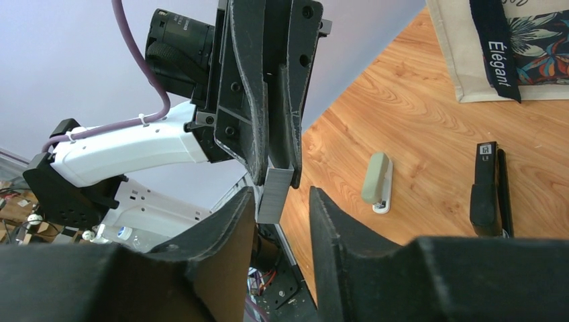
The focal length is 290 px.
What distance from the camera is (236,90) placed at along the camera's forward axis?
0.620 ft

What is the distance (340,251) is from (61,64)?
0.72m

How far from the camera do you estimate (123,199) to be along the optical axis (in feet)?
1.35

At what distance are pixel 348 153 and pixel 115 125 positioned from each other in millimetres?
446

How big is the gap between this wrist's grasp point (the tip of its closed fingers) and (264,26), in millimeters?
106

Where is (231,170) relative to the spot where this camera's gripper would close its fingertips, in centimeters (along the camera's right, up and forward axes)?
(-14.1, -1.3, 69.3)

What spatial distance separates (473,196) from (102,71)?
0.71 meters

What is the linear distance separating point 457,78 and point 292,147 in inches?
17.77

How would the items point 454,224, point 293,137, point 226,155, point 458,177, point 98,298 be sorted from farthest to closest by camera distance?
point 458,177 → point 454,224 → point 226,155 → point 293,137 → point 98,298

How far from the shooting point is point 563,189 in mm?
348

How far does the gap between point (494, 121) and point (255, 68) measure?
44.8 cm

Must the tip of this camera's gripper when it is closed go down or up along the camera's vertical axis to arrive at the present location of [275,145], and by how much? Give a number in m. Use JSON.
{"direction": "up", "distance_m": 0.026}

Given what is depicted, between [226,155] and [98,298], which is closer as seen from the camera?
[98,298]

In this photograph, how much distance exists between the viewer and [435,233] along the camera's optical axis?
424 millimetres

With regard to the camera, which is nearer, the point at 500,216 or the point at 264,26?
the point at 264,26

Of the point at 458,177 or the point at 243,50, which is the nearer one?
the point at 243,50

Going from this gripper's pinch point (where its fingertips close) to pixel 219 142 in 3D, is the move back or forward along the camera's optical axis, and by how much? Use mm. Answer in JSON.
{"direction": "forward", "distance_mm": 43}

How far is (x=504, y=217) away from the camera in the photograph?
1.205 feet

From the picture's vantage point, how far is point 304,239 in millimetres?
587

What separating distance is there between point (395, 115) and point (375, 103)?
0.07 m

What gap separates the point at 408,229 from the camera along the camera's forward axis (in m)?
0.45

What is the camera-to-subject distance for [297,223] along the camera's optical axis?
0.62 meters

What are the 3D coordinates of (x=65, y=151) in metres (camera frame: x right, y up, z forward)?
(-0.258, 0.010, 0.340)

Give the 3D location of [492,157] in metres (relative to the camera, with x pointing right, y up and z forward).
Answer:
(0.283, 0.003, 0.382)

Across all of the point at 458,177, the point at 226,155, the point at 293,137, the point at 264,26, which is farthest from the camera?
the point at 458,177

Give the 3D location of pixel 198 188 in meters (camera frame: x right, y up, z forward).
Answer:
(-0.241, -0.083, 0.834)

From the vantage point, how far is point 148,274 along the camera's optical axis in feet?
0.13
